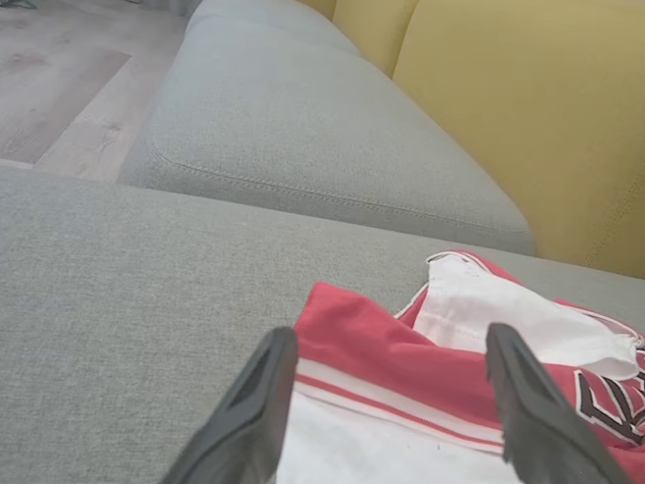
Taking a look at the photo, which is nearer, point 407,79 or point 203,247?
point 203,247

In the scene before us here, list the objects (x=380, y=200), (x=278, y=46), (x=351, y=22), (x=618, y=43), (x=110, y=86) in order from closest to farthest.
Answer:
(x=380, y=200)
(x=618, y=43)
(x=278, y=46)
(x=110, y=86)
(x=351, y=22)

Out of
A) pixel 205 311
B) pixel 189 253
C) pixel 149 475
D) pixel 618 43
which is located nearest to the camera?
pixel 149 475

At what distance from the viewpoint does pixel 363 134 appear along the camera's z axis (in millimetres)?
721

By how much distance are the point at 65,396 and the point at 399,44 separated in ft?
5.172

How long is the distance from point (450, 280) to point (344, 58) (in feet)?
3.755

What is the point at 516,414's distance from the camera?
0.075m

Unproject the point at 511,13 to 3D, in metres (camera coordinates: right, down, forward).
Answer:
(0.377, -0.456, 0.964)

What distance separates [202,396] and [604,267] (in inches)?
24.98

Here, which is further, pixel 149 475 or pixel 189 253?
pixel 189 253

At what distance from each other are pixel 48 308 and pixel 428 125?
82.1 centimetres

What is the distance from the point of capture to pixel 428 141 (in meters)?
0.818

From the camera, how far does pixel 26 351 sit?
0.722 ft

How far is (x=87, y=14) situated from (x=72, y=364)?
2886mm

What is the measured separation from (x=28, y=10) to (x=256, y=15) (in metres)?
1.366

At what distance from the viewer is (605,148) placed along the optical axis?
63.8cm

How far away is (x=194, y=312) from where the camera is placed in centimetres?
26.5

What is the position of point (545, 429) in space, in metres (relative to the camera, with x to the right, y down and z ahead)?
(0.035, 0.030, 0.069)

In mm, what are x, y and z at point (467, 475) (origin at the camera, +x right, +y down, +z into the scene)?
(62, 100, 190)

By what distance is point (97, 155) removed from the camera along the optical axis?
4.179ft

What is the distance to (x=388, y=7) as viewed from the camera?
1687 mm

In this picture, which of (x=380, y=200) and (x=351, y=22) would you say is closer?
(x=380, y=200)

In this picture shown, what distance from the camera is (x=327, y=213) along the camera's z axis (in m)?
0.590
